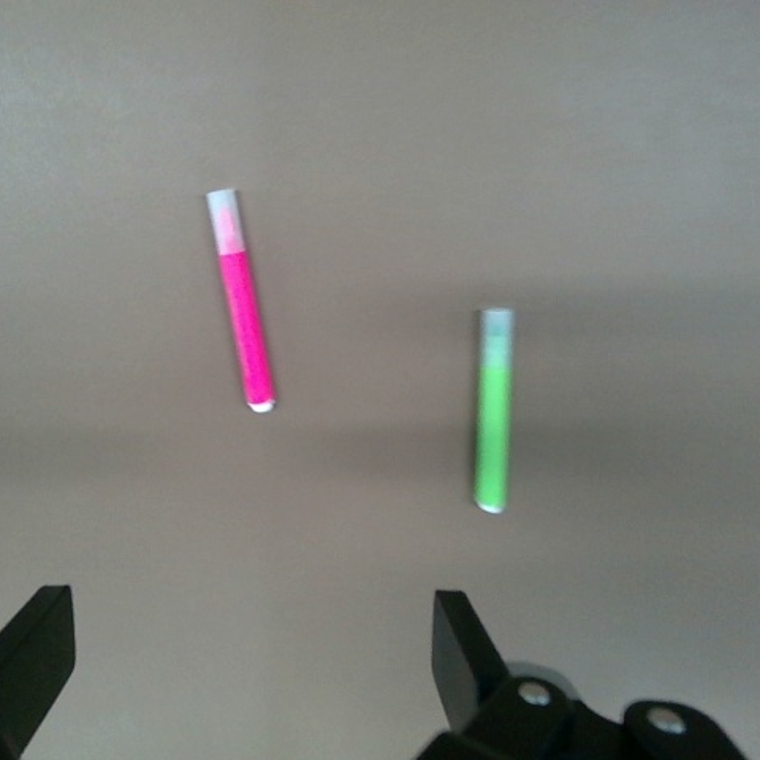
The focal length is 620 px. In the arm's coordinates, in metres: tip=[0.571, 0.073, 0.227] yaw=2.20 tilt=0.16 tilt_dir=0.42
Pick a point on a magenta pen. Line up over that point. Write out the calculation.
Magenta pen: at (238, 281)
Where the gripper would land: (290, 380)
Gap right in the image ~ -0.029 m
Gap up in the image ~ 0.063 m
Image right, in the arm's axes = (cos(yaw), sin(yaw)) = (cos(2.20), sin(2.20)) = (-0.589, 0.808)
Image up, in the arm's axes = (-sin(yaw), cos(yaw)) = (-0.808, -0.589)
Move = gap right * image right + gap up * image up = -0.029 * (-0.589, 0.808) + 0.063 * (-0.808, -0.589) = (-0.034, -0.061) m
Target = tip + move = (0.571, 0.073) + (-0.034, -0.061) = (0.537, 0.012) m
Distance to move = sqrt((-0.034)**2 + (-0.061)**2) = 0.070 m
Lined up before moving (within 0.02 m)? 0.070 >= 0.02, so no
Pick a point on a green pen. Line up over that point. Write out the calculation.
Green pen: at (494, 320)
Where the gripper would land: (290, 380)
Gap right in the image ~ 0.123 m
Gap up in the image ~ 0.039 m
Image right, in the arm's axes = (cos(yaw), sin(yaw)) = (cos(2.20), sin(2.20)) = (-0.589, 0.808)
Image up, in the arm's axes = (-sin(yaw), cos(yaw)) = (-0.808, -0.589)
Move = gap right * image right + gap up * image up = 0.123 * (-0.589, 0.808) + 0.039 * (-0.808, -0.589) = (-0.104, 0.076) m
Target = tip + move = (0.571, 0.073) + (-0.104, 0.076) = (0.467, 0.149) m
Distance to move = sqrt((-0.104)**2 + 0.076**2) = 0.129 m
Lined up before moving (within 0.02 m)? 0.129 >= 0.02, so no
